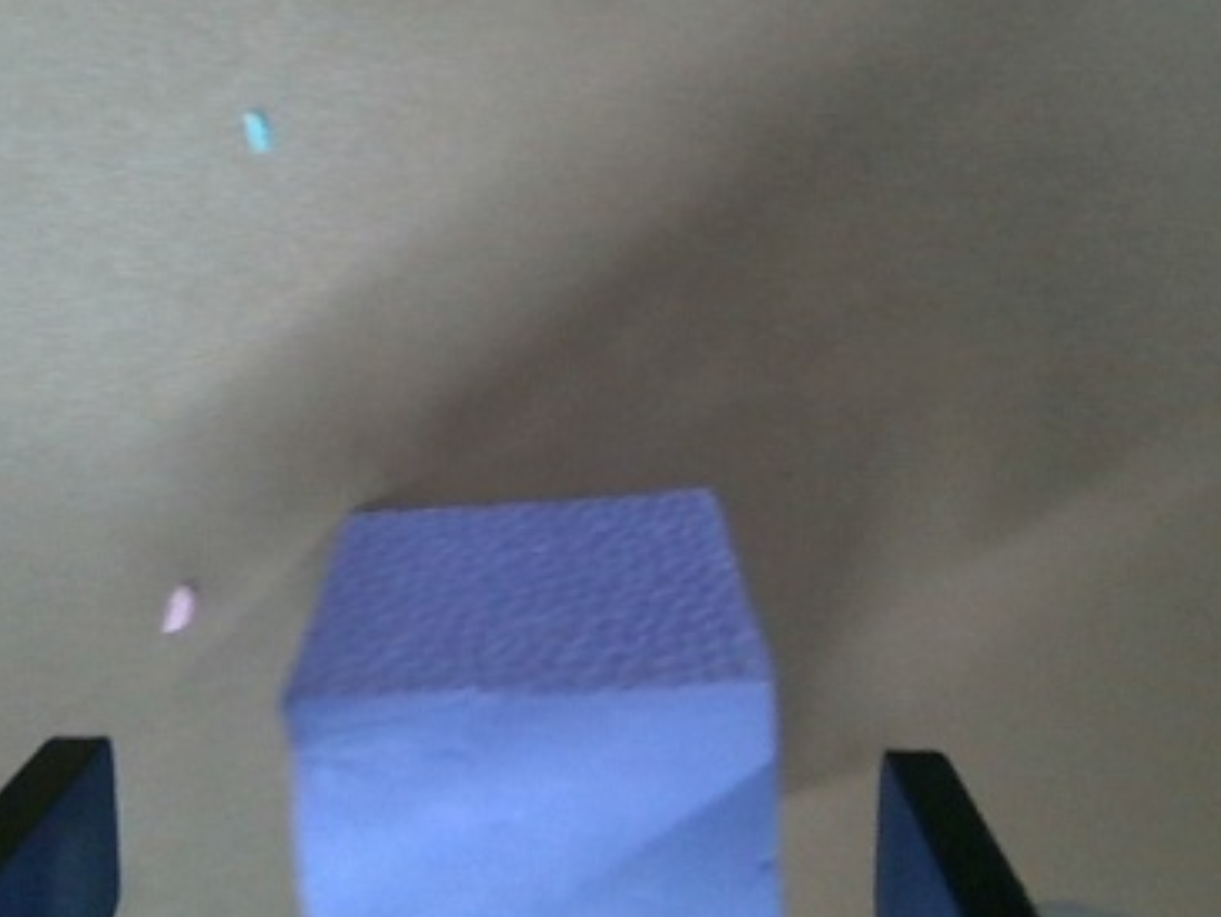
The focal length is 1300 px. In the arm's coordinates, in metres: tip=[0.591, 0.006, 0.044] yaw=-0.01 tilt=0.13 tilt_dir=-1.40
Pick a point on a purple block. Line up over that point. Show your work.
Purple block: at (540, 794)
Spot straight below the gripper: (497, 816)
Gap right in the picture ≈ 0.006 m
Gap up in the picture ≈ 0.010 m
Picture right, in the arm's axes = (cos(yaw), sin(yaw)) = (cos(-0.01), sin(-0.01)) = (1.000, -0.010)
Picture up, in the arm's axes = (-sin(yaw), cos(yaw)) = (0.010, 1.000)
Move = gap right · picture right + gap up · picture up = 0.006 · (1.000, -0.010) + 0.010 · (0.010, 1.000) = (0.006, 0.010) m
Goal = tip + move = (0.591, 0.006) + (0.006, 0.010) = (0.597, 0.016) m
Length of the move = √(0.006² + 0.010²) = 0.012 m
Lined up to begin with (within 0.02 m)? 0.012 < 0.02, so yes
